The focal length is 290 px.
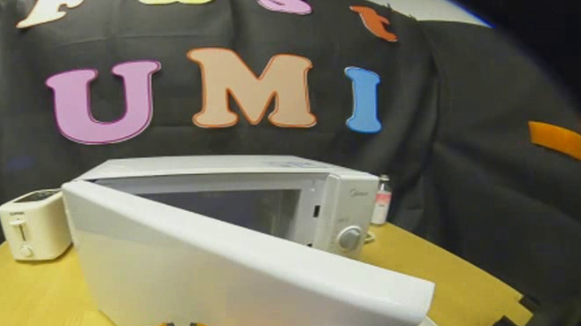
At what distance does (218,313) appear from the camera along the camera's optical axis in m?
0.14

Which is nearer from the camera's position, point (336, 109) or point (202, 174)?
point (202, 174)

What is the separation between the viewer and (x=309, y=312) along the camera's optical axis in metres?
0.12

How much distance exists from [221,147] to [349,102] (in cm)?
44.8

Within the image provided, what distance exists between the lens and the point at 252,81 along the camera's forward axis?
2.488 feet

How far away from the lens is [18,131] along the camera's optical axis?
1.604 ft

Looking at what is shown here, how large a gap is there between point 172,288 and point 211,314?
36mm

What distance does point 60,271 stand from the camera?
34.9cm

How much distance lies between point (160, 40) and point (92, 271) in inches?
26.93

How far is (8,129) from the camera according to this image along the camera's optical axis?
471mm

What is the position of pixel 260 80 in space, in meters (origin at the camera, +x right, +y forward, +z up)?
(-0.066, 0.767, 0.262)

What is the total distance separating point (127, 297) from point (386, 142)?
35.92 inches

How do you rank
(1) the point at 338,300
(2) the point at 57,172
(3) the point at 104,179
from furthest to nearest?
1. (2) the point at 57,172
2. (3) the point at 104,179
3. (1) the point at 338,300

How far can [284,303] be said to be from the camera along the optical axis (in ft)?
0.40

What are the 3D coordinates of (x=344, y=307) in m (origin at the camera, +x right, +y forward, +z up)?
(0.029, 0.111, -0.069)

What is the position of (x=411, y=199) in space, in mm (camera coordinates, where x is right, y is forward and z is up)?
(495, 1054, -125)

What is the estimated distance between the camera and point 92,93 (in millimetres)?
585

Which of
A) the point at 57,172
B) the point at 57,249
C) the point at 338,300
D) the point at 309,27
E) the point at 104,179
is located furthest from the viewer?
the point at 309,27

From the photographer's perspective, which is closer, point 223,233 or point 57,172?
point 223,233

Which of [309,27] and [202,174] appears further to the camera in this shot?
[309,27]

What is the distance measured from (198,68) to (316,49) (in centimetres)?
36.9

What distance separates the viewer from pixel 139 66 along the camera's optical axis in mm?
625

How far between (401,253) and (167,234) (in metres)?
0.64
